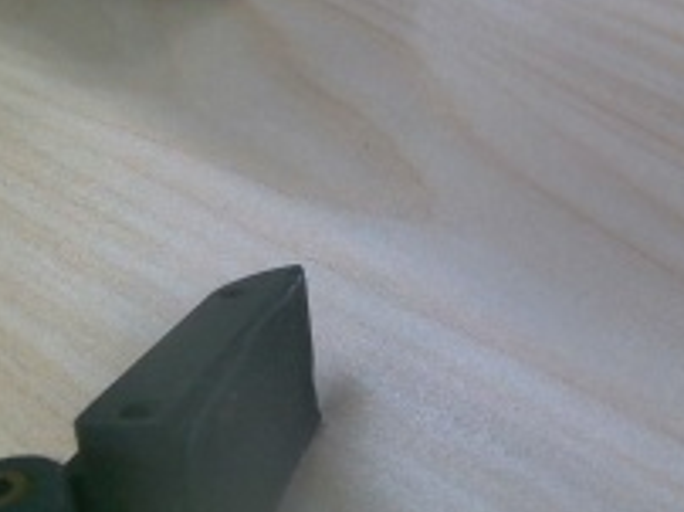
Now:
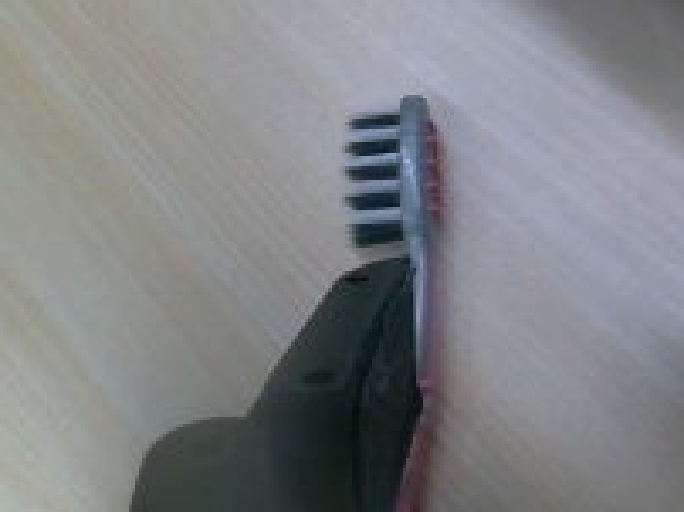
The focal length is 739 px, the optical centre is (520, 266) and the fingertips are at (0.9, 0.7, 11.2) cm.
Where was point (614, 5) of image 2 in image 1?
[74, 8]
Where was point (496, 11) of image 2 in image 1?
out of view
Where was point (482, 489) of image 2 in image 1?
out of view
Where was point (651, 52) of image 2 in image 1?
[108, 44]
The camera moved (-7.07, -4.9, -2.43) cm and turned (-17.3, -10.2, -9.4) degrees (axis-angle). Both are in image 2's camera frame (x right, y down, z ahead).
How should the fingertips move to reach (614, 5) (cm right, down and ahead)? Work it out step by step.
Match in image 1: (74, 8)
Lens distortion: small
Corrected for the turn = (74, 8) rotated by (17.3, 10.2, 9.4) degrees = (246, -313)
Shift in x = 246 − 614 = -368 px
Pixels from centre = 246 − 520 = -274 px
Depth = (focal length × move right − pixels from centre × move ahead) / shift = (739 × (-7.07) − (-274) × (-2.43)) / (-368) = (-5224.73 − 665.82) / (-368) = -5890.55 / (-368) = 16.0 cm
Right of the camera = (x − centre x) × depth / focal length = (614 − 520) × 16.0 / 739 = 2.0 cm
Down from the camera = (y − centre y) × depth / focal length = (5 − 266) × 16.0 / 739 = -5.7 cm
Offset = (right, down, depth) − fingertips = (2.0, -5.7, 16.0) − (0.9, 0.7, 11.2) = (1.1, -6.4, 4.8) cm
Would the fingertips close on that exact spot? no
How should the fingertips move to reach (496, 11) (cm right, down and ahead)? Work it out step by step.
Match in image 1: out of view, so can't triangulate
Depth ≈ 16.1 cm
Right of the camera = (x − centre x) × depth / focal length = (496 − 520) × 16.1 / 739 = -0.5 cm
Down from the camera = (y − centre y) × depth / focal length = (11 − 266) × 16.1 / 739 = -5.6 cm
Offset = (right, down, depth) − fingertips = (-0.5, -5.6, 16.1) − (0.9, 0.7, 11.2) = (-1.4, -6.3, 4.9) cm
Would the fingertips close on that exact spot? no
